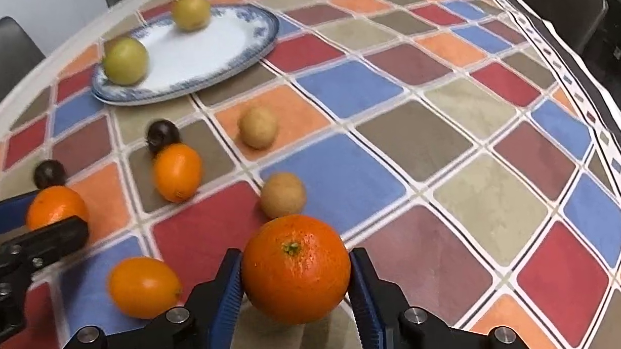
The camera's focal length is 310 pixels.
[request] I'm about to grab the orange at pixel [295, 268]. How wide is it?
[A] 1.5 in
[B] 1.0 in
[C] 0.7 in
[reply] [A]
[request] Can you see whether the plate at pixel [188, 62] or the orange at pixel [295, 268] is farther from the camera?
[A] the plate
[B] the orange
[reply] [A]
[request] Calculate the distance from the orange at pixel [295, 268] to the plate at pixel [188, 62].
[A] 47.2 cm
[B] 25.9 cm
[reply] [B]
